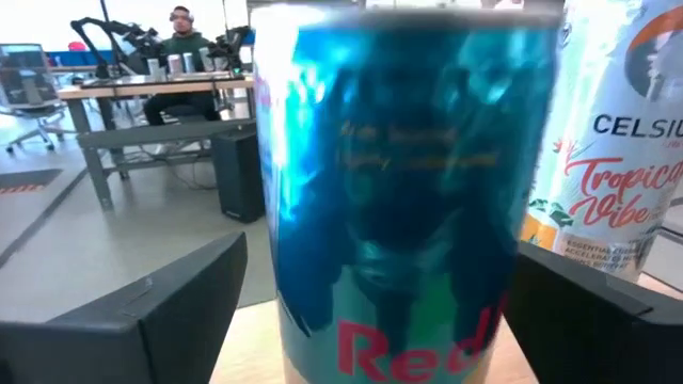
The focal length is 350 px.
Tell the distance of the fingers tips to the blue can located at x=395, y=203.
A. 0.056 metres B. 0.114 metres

A

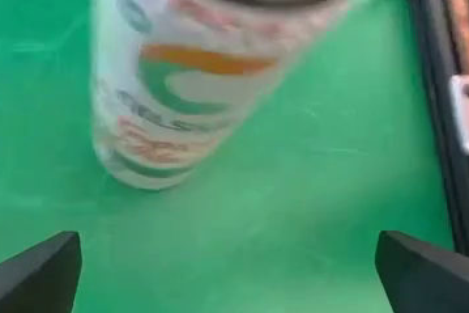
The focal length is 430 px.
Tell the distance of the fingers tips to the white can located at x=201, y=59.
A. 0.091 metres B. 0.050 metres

B

